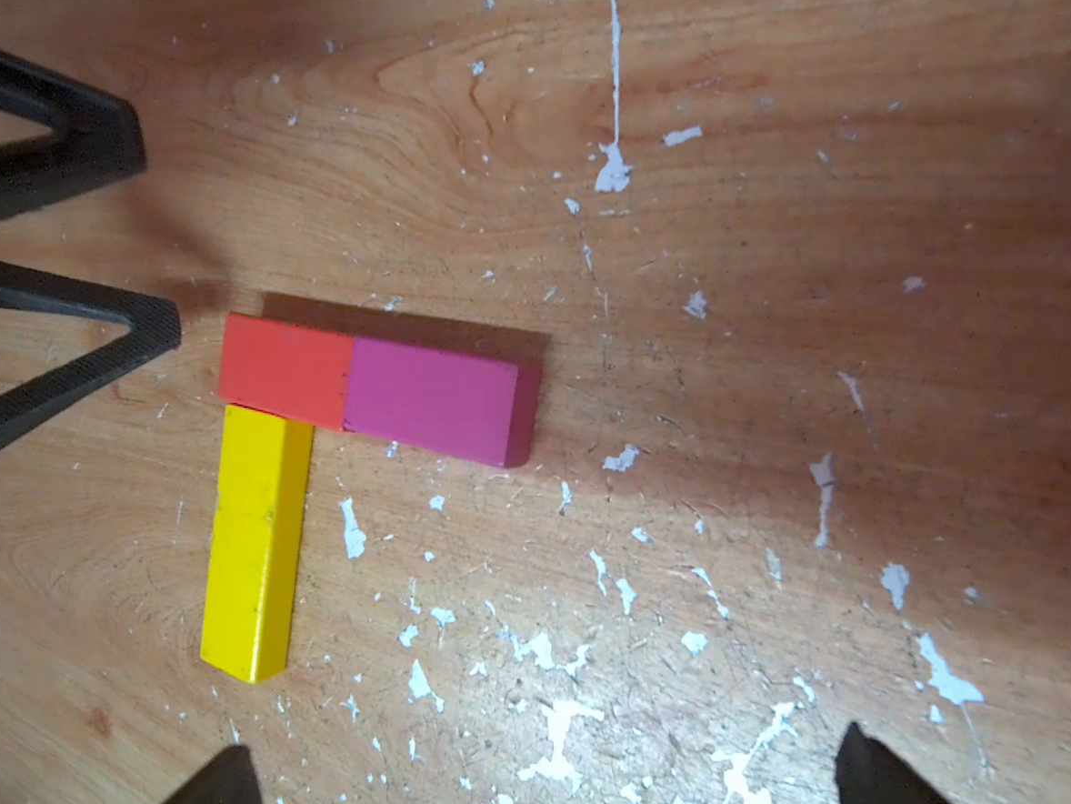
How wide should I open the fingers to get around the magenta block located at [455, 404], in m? Probably around 0.028 m.
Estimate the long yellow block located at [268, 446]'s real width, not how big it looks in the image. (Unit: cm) Maybe 3.3 cm.
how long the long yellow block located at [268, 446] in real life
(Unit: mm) About 90 mm.
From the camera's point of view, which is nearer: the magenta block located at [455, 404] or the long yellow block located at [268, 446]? It looks like the magenta block is nearer.
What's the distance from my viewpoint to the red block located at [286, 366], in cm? Estimated at 21.1 cm.
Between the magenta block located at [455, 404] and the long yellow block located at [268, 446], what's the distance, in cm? I get 8.1 cm.
